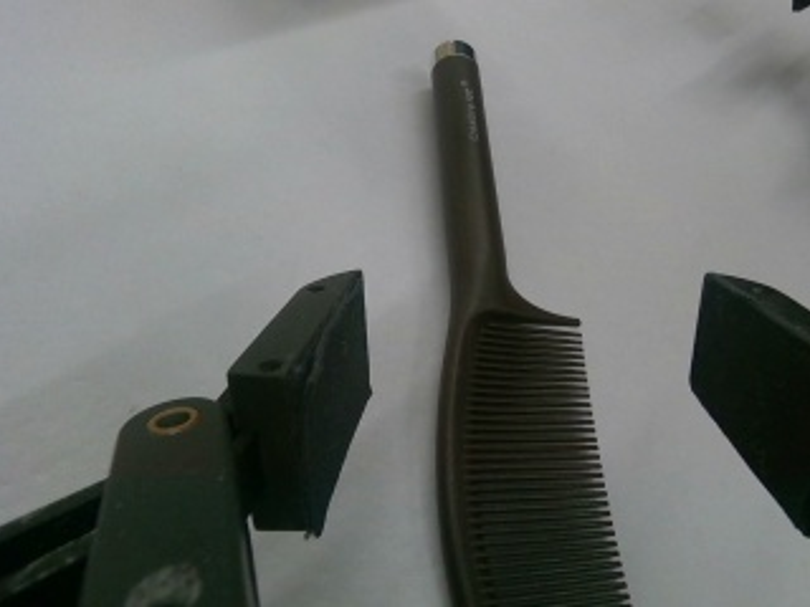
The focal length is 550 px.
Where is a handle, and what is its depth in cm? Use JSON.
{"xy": [482, 287], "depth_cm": 16.7}
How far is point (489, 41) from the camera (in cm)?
25.9
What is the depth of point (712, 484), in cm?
17.8
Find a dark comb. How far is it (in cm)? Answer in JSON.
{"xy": [530, 542], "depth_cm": 14.5}
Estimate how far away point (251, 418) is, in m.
0.07
